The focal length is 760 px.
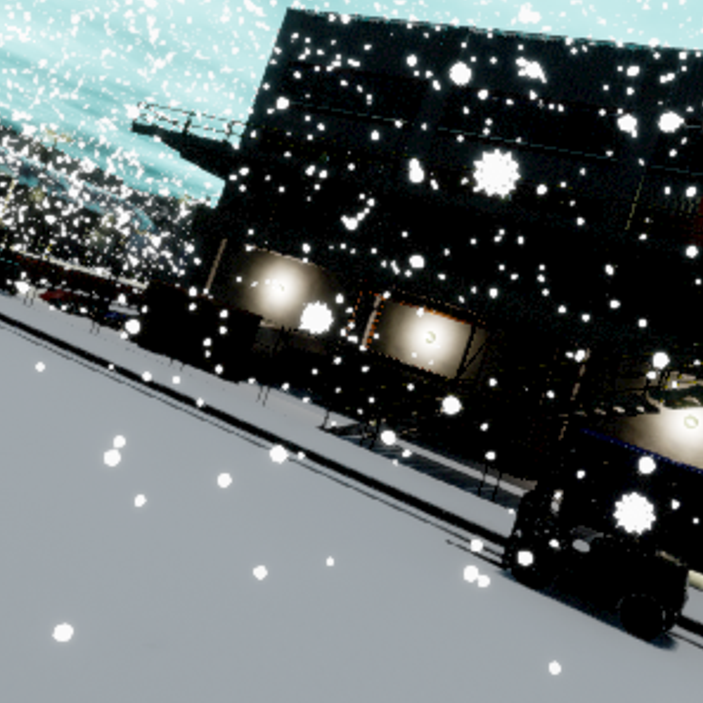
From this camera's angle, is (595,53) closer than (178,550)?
No

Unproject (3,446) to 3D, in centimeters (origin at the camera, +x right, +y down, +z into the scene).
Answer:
(-445, 117, 1026)

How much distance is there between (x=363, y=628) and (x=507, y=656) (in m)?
1.77

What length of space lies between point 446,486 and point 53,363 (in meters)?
9.19

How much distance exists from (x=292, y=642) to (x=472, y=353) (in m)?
19.9

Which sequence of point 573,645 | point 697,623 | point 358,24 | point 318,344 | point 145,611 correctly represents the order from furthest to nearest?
point 358,24 → point 318,344 → point 697,623 → point 573,645 → point 145,611

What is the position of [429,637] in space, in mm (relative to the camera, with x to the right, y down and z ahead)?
(880, 3032, 8387)

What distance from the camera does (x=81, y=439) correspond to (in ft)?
39.0

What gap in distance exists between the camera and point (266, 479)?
43.3 feet

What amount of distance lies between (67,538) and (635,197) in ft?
70.1

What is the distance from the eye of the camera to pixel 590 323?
2316cm

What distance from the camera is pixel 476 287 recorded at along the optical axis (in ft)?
82.3

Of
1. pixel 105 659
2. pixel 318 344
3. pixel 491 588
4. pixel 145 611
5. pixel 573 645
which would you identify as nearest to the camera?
pixel 105 659

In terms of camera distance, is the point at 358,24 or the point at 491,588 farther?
the point at 358,24

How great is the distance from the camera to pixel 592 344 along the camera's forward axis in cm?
2306

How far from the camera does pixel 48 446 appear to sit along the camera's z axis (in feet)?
35.8

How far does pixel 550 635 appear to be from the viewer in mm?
9816

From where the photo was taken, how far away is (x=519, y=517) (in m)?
11.9

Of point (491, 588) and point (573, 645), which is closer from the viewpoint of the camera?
point (573, 645)

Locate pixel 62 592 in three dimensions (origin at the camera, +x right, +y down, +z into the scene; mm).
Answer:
(-2392, 1991, 6742)

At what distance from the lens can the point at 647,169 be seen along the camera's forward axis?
24.1 meters

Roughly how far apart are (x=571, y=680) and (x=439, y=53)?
25.0m

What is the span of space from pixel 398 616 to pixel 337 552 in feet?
5.92
